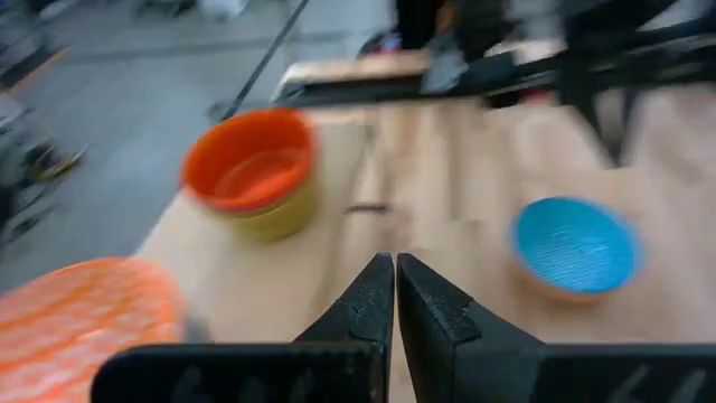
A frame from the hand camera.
**Question:** Depth of point (608, 24) from the viewer?
**Answer:** 252mm

**Question:** Depth of point (282, 148) from the viewer?
**Answer:** 352mm

**Question:** Depth of point (128, 137) from the viewer?
**Answer:** 2290mm

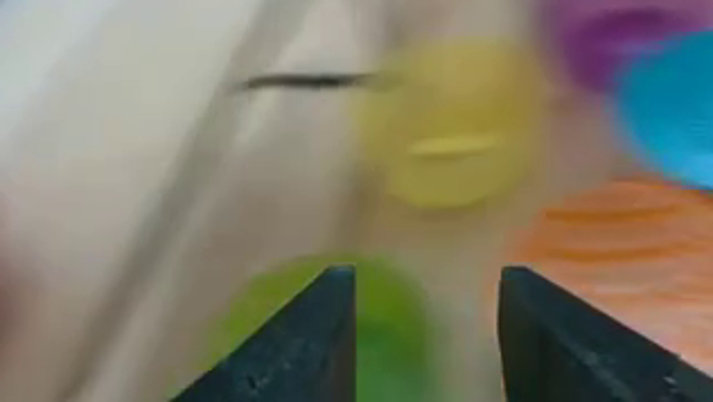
**Question:** Depth of point (702, 161) from the viewer?
**Answer:** 355mm

**Question:** Depth of point (463, 77) from the viewer?
**Answer:** 504mm

**Question:** Depth of point (326, 197) from the viewer?
**Answer:** 466mm

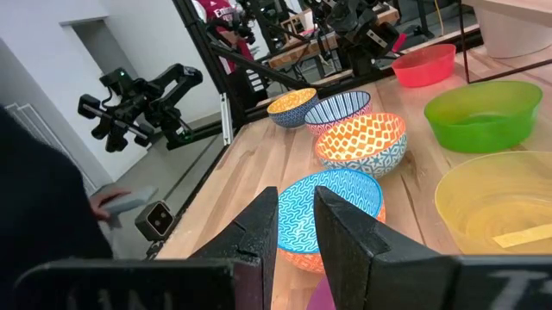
**Question:** Depth of point (287, 226) from the viewer?
**Answer:** 312mm

**Question:** Depth of point (490, 59) from the viewer?
**Answer:** 523mm

**Question:** Depth of point (356, 72) from the viewer?
**Answer:** 690mm

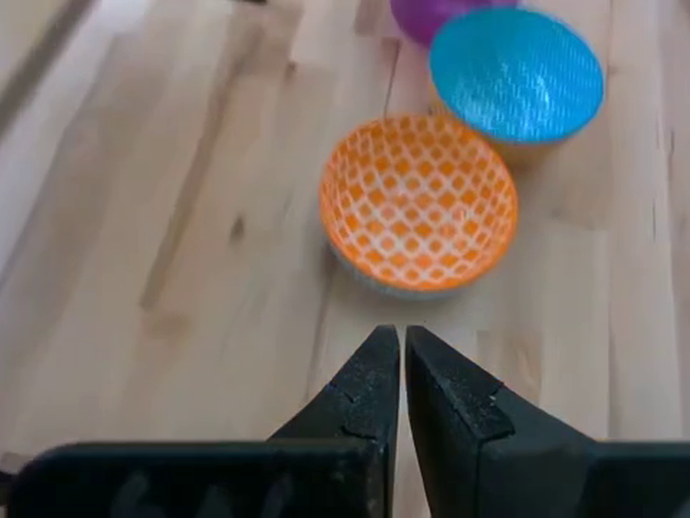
**Question:** Depth of point (539, 318) from the viewer?
**Answer:** 305mm

**Question:** Depth of point (283, 228) from the viewer?
**Answer:** 326mm

**Question:** Depth of point (147, 23) from the viewer?
**Answer:** 394mm

